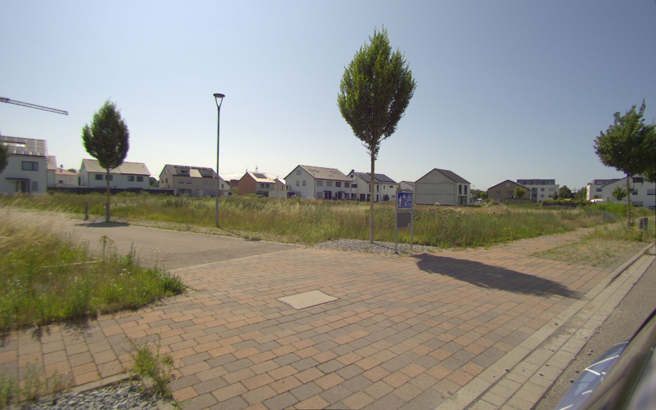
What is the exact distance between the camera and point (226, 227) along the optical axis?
14307 mm

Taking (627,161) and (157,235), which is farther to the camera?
(627,161)

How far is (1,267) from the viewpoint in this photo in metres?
4.56

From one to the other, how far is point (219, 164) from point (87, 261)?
957 centimetres

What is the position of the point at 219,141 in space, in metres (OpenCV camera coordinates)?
(-4.58, -2.49, 14.87)

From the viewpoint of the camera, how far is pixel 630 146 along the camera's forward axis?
15206mm

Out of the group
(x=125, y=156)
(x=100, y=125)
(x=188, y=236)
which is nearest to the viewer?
(x=188, y=236)

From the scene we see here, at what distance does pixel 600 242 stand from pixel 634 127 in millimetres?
6768

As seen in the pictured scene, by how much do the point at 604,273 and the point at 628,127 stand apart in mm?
12199

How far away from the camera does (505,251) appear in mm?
9275

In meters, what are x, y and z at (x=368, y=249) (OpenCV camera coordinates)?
(1.17, 1.22, 8.82)

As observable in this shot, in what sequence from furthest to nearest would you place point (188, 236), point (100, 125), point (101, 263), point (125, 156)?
point (125, 156) > point (100, 125) > point (188, 236) > point (101, 263)

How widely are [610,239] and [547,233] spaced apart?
2.02 m

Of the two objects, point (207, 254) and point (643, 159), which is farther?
point (643, 159)

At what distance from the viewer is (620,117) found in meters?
15.8

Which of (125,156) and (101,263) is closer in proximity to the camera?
(101,263)

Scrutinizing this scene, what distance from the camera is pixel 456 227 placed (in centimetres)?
1089

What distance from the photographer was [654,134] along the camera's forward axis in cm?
1487

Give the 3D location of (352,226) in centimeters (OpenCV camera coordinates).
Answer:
(104, 87, 1211)

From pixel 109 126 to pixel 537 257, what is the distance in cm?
1920

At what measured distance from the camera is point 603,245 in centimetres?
1135

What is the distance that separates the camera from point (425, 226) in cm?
1099

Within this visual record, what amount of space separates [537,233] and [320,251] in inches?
410
